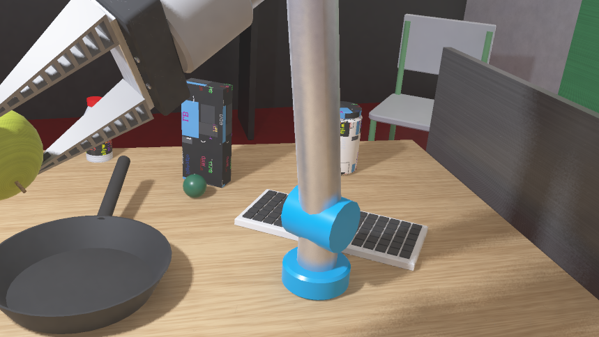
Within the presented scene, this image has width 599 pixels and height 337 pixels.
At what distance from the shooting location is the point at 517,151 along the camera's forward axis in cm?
106.4

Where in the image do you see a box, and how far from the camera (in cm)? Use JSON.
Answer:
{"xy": [207, 131], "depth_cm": 103.6}

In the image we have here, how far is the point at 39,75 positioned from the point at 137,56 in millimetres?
68

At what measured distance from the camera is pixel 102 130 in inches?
17.31

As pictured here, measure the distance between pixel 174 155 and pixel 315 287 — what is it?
560 mm

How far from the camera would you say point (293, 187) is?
43.11 inches

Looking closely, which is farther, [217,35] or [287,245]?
[287,245]

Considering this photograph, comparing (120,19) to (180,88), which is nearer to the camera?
(120,19)

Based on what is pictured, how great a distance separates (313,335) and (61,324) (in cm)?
30.1

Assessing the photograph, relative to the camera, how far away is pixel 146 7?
366 mm

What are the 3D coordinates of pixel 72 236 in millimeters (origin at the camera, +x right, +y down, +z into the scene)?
(-338, 102, 840)

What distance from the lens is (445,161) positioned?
1.33 m

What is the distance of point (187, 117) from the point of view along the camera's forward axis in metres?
1.04

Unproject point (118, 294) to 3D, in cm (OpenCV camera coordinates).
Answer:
(-24.0, 16.8, 74.8)

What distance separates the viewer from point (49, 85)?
0.37 metres

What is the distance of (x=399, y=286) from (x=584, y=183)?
1.155 feet

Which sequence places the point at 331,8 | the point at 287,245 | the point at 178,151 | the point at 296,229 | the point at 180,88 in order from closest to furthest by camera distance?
the point at 180,88 → the point at 331,8 → the point at 296,229 → the point at 287,245 → the point at 178,151

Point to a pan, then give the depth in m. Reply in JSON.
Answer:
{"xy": [77, 268], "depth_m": 0.795}

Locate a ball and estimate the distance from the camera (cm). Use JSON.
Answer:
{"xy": [194, 185], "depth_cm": 100.2}

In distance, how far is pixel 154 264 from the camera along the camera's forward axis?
80.2cm
